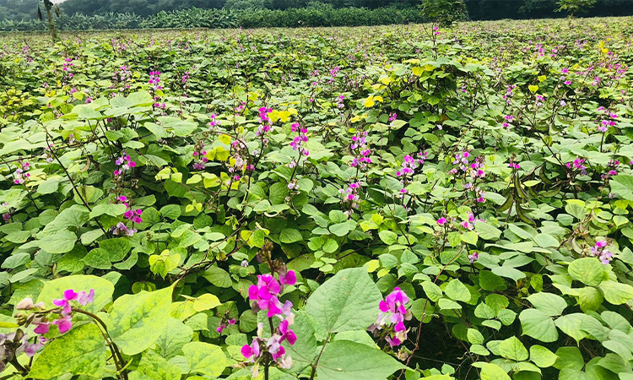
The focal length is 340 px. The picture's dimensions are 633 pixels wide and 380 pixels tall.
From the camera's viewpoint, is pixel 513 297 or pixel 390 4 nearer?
pixel 513 297

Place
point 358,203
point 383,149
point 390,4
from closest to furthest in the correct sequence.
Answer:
point 358,203 < point 383,149 < point 390,4

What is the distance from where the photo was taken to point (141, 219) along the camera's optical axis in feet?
7.74

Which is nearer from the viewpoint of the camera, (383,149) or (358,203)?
(358,203)

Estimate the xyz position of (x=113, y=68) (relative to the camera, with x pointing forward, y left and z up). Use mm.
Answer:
(6402, 3874, 2311)

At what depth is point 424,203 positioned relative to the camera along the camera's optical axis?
9.29 ft

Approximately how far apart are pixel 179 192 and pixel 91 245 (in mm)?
712

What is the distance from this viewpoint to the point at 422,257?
2305 mm

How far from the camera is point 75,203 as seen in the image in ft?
8.29

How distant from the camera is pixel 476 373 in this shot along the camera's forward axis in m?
2.06

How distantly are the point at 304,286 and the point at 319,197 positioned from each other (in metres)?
0.97

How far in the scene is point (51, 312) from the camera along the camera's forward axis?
754 mm

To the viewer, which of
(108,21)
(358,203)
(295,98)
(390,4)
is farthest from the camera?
(390,4)

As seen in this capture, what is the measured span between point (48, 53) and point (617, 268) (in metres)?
10.7

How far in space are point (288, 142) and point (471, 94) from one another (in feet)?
11.2

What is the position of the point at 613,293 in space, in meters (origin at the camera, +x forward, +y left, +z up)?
(1.71, -1.51, -0.53)

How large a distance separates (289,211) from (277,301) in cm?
191

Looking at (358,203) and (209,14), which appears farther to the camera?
(209,14)

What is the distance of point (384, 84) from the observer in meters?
4.80

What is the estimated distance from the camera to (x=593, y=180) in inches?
128

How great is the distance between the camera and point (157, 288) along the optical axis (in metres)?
2.20

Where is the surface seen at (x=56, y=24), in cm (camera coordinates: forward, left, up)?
(3409, 2638, 1685)

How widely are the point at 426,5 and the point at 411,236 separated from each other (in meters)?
21.2
